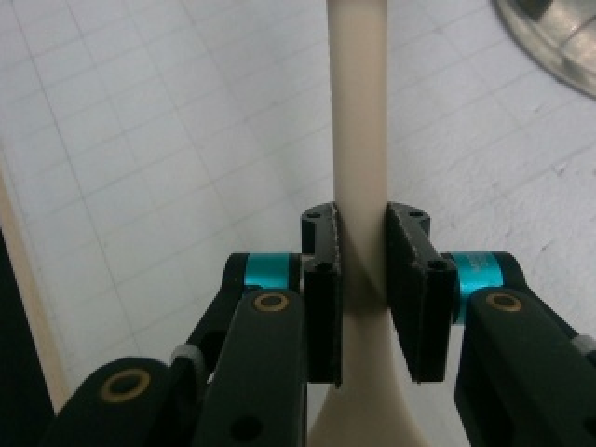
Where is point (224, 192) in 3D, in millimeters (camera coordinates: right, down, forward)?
(-28, -12, 158)

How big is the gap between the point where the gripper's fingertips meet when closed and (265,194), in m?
0.055

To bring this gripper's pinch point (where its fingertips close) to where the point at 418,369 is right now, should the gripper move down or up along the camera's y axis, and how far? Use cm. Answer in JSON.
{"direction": "down", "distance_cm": 2.2}

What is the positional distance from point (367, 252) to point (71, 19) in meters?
0.184

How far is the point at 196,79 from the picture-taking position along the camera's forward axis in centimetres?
17.6

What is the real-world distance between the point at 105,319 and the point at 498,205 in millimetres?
149

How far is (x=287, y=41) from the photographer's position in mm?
179

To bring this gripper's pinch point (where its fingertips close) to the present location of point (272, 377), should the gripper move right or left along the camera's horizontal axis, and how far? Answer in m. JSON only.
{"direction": "left", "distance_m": 0.018}

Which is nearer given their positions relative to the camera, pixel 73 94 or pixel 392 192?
pixel 392 192

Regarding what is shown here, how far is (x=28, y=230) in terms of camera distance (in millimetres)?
161

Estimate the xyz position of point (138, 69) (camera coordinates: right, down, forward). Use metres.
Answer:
(-0.069, -0.067, 0.180)

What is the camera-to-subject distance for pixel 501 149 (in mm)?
154

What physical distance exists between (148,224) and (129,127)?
0.146ft

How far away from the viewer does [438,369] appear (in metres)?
0.076

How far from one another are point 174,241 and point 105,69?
0.289 ft

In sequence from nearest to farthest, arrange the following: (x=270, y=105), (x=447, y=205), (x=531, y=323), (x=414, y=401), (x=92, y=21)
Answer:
(x=531, y=323) < (x=414, y=401) < (x=447, y=205) < (x=270, y=105) < (x=92, y=21)

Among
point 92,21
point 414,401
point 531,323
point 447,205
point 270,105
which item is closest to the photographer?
point 531,323

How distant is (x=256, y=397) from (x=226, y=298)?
0.110ft

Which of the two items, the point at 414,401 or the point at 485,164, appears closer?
the point at 414,401

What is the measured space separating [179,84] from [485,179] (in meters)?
0.132

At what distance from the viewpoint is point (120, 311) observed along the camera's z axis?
0.147m

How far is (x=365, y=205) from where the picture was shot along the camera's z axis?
0.322 feet

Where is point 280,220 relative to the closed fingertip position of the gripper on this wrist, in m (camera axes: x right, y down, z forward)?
(-0.021, -0.007, 0.041)

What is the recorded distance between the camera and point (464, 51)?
170mm

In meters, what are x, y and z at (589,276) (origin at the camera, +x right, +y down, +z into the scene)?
(0.102, 0.019, 0.136)

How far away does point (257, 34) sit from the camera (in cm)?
18.1

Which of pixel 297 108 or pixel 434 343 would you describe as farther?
pixel 297 108
